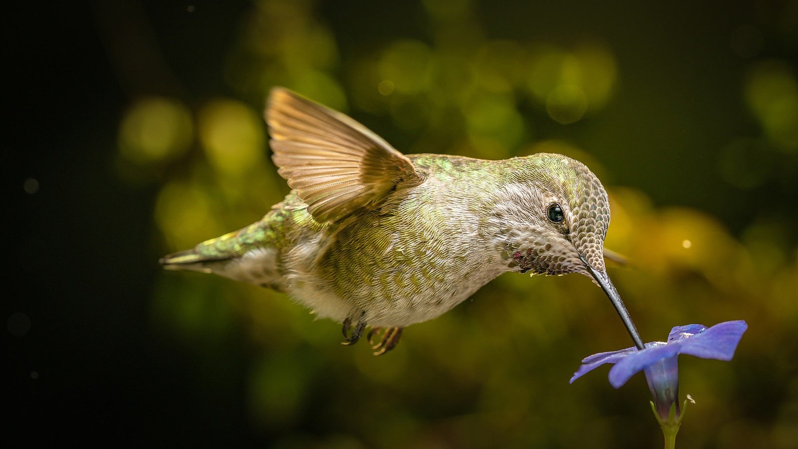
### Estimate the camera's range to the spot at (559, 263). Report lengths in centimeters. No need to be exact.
19 centimeters.

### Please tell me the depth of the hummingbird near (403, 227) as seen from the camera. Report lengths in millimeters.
203 millimeters.

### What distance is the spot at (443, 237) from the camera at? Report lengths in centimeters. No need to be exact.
20 centimeters.

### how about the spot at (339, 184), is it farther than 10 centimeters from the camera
Yes.

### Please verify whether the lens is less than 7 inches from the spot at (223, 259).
No.

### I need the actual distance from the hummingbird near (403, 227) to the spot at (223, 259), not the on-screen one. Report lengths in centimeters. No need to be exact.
6 centimeters.

